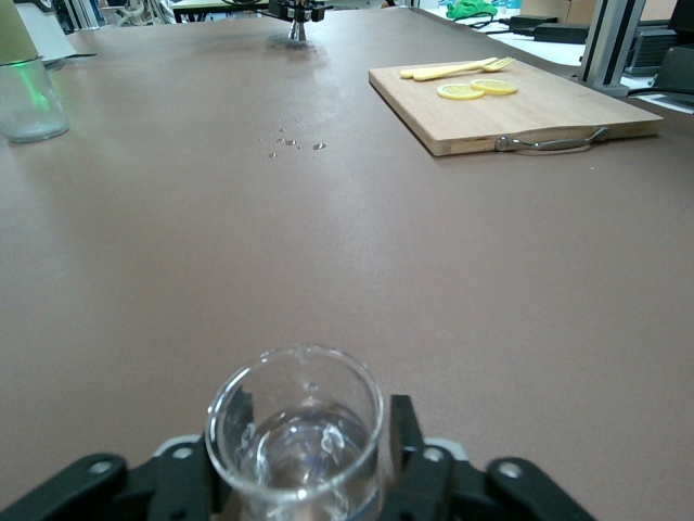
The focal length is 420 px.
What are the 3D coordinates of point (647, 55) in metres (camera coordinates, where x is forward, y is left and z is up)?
(0.609, -0.436, 0.302)

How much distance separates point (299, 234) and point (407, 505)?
0.734ft

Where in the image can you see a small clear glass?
[295, 432]

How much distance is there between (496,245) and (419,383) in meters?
0.125

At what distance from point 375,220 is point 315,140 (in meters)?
0.183

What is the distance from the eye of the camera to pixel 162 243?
0.967 ft

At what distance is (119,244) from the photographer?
297mm

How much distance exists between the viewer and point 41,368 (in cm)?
20.5

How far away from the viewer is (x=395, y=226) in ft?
0.979

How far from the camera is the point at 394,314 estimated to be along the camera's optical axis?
0.740 feet

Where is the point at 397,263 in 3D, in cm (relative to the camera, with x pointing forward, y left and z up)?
(26.3, -3.0, 0.0)

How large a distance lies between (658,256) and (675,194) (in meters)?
0.099

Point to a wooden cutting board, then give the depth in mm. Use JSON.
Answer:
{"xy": [519, 109], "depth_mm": 452}

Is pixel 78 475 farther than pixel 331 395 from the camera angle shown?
No

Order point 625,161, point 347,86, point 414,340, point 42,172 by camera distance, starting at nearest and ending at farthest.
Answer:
point 414,340, point 625,161, point 42,172, point 347,86

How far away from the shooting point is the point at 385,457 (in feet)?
0.527

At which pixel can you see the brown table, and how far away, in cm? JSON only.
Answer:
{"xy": [326, 239], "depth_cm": 28.9}

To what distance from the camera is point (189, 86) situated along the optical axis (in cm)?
68.5

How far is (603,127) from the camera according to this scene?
0.405 m

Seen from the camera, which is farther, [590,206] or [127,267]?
[590,206]
